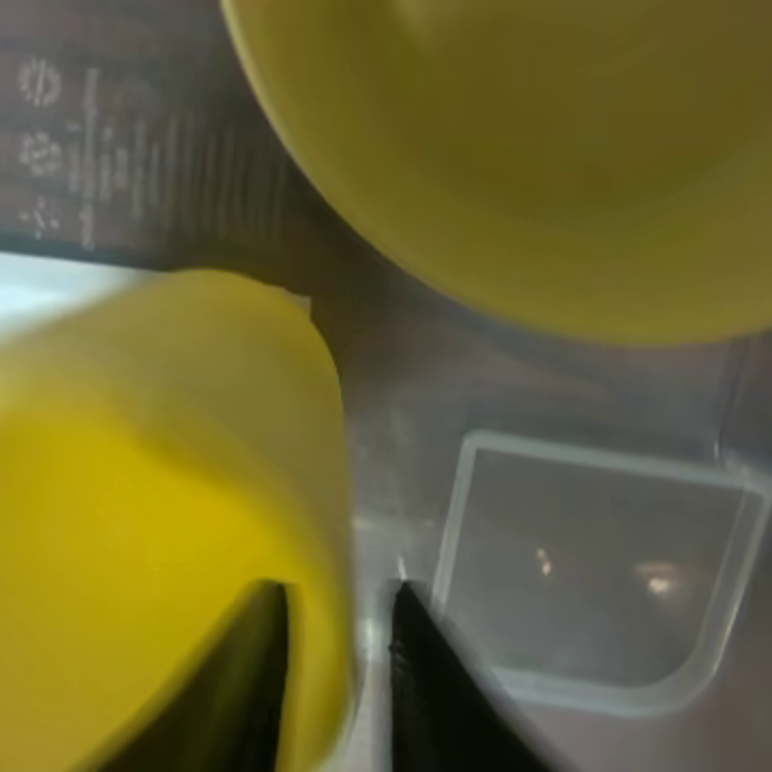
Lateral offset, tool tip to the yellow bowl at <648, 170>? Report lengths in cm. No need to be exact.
Right by 7 centimetres
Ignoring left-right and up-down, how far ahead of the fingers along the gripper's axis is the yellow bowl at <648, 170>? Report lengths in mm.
Approximately 78 millimetres
